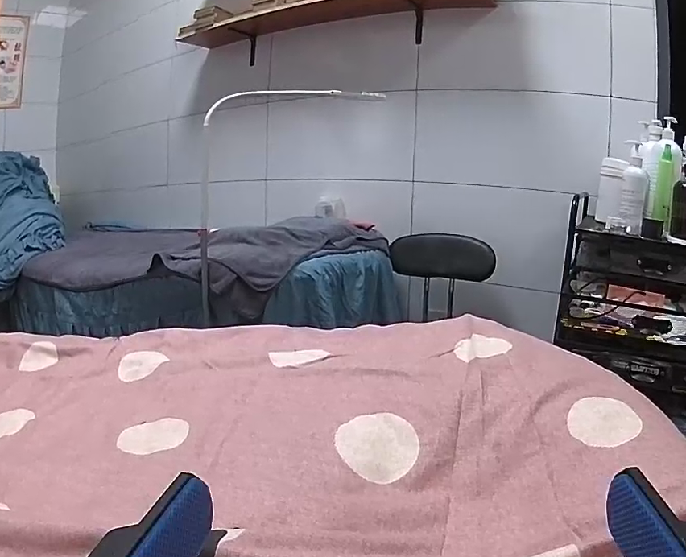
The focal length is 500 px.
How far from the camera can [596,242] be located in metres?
0.868

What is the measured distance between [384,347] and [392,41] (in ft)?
4.236

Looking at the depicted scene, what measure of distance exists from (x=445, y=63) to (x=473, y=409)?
51.31 inches

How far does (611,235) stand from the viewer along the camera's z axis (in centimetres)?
83.9

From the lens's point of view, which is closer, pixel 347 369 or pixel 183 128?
pixel 347 369

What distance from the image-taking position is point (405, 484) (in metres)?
0.349

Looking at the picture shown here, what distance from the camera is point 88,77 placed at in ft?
7.868

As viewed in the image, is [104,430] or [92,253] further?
[92,253]

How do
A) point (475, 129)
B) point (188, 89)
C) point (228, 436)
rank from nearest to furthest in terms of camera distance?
point (228, 436)
point (475, 129)
point (188, 89)

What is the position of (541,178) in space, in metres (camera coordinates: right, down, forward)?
(0.565, -0.303, 1.338)

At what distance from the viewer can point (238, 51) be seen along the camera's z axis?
5.988ft

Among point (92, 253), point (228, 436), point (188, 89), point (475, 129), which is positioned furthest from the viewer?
point (188, 89)

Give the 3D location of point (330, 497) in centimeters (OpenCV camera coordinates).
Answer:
(-1.1, 14.8, 31.4)

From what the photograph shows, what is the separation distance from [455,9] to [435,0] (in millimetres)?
83

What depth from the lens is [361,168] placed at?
1631 mm

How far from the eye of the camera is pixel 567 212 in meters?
1.316

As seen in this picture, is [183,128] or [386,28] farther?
[183,128]

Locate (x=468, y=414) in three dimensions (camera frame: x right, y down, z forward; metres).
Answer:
(0.106, 0.115, 0.401)

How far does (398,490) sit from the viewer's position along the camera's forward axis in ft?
1.124

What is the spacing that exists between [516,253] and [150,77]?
1847mm

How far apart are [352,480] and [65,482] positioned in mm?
234

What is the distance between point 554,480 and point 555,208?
1.161 meters

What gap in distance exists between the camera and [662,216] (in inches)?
34.30
